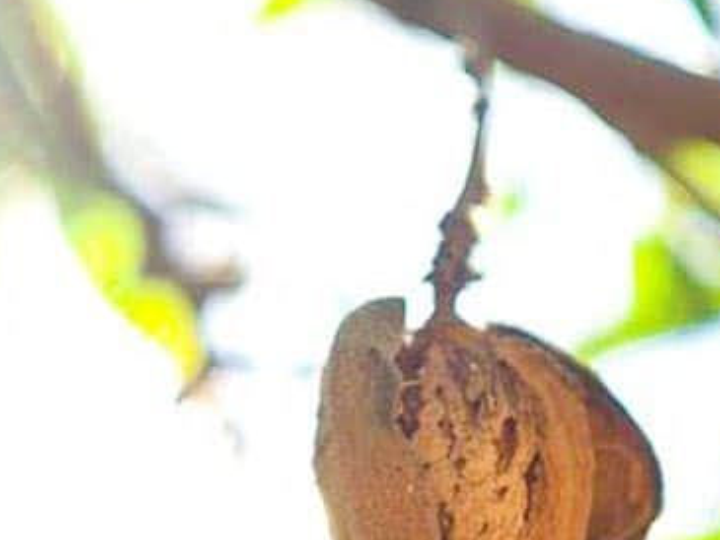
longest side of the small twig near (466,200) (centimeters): 3
